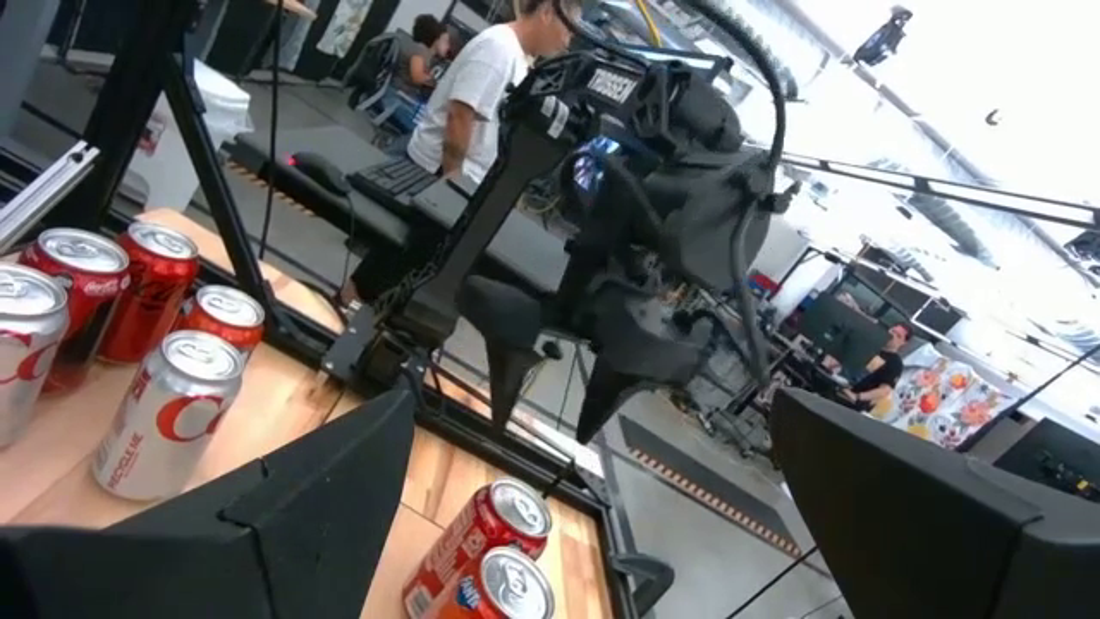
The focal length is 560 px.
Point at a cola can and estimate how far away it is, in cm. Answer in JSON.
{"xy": [81, 258], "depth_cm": 40.3}
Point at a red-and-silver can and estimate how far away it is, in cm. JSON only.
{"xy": [184, 386], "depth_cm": 37.8}
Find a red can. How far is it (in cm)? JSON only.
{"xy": [224, 312], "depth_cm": 45.7}
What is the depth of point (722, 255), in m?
0.314
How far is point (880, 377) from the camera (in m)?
4.210
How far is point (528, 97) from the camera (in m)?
0.563
